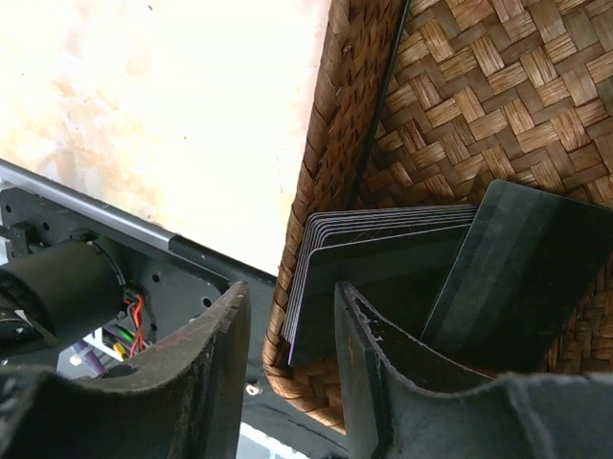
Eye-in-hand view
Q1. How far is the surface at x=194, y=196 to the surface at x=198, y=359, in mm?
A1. 177

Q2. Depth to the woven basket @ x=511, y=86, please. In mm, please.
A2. 161

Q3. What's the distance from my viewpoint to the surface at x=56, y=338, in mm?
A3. 225

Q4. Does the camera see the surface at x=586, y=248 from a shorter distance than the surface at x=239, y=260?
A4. yes

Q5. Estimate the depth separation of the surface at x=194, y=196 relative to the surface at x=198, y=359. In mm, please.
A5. 165

